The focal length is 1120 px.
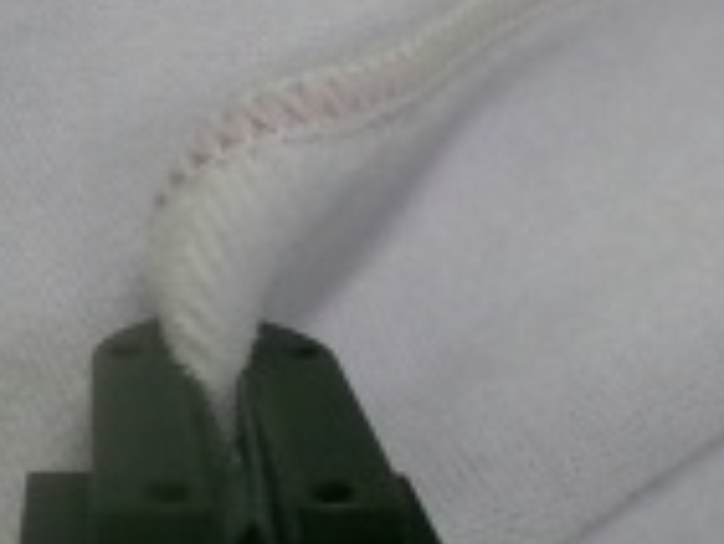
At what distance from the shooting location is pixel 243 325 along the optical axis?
10.8cm

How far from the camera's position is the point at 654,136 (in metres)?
0.179

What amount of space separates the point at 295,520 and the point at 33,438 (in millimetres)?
33

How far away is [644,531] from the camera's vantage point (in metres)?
0.135

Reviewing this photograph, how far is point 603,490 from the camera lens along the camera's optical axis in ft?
0.438

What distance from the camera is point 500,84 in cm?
16.8

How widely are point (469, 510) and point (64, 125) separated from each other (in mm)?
61

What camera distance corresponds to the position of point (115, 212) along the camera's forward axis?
119 millimetres

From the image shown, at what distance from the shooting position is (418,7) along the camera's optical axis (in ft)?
0.546

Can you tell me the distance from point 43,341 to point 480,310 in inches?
2.30

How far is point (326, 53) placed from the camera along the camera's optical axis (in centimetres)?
15.1

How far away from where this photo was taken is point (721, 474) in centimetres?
14.6

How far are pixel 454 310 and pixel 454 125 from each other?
0.029 meters

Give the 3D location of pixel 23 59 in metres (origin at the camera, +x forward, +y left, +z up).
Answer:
(0.123, 0.038, 0.024)

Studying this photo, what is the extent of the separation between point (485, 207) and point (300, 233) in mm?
38

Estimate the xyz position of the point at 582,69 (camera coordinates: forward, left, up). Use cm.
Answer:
(17.8, -3.1, 2.9)

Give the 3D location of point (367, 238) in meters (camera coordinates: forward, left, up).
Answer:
(0.140, 0.000, 0.004)
